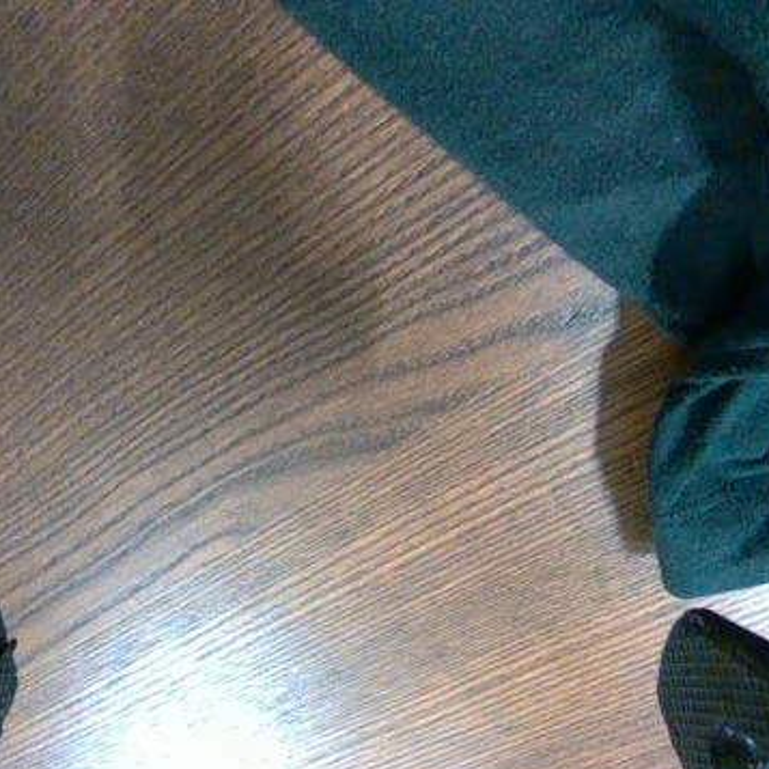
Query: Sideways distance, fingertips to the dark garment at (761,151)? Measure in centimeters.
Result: Right 7.0 cm
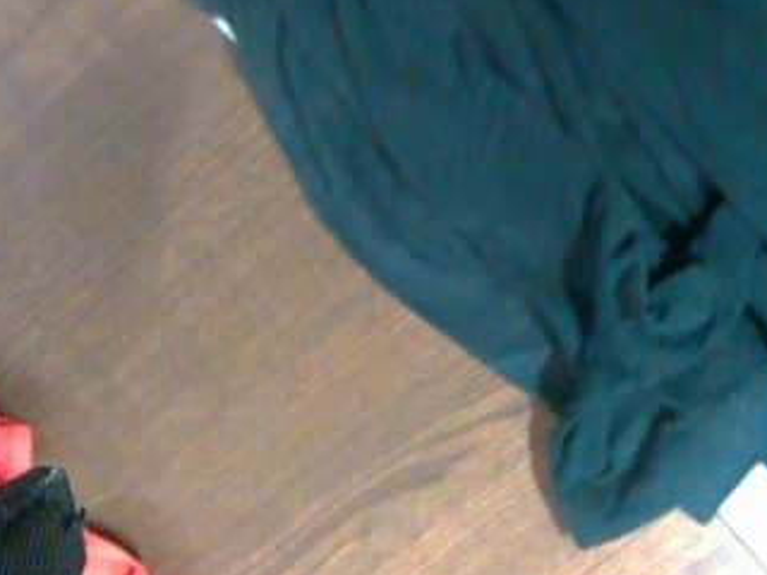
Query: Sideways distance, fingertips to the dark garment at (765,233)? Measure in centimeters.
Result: Right 13.9 cm
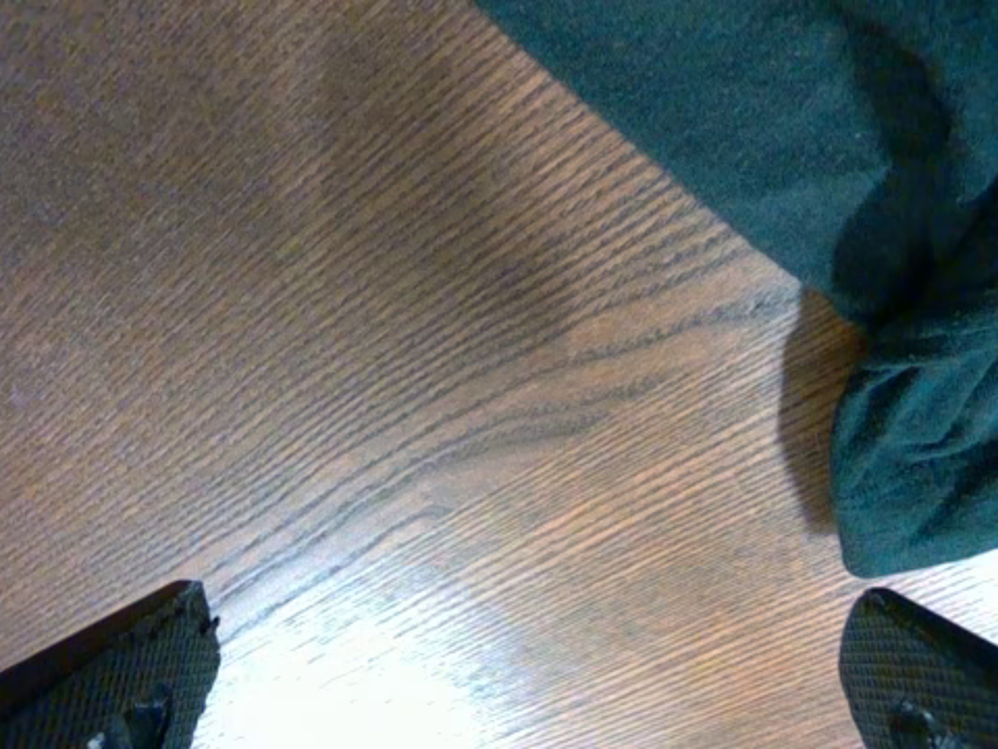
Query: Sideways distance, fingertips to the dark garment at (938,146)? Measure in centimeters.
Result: Right 7.0 cm
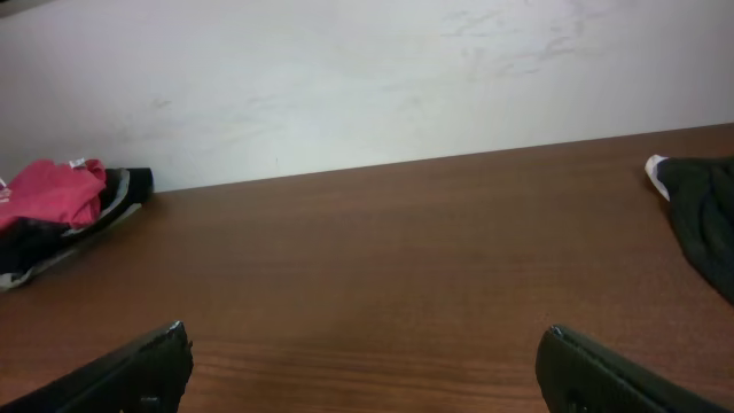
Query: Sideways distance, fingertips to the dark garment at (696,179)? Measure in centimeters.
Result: Right 33.7 cm
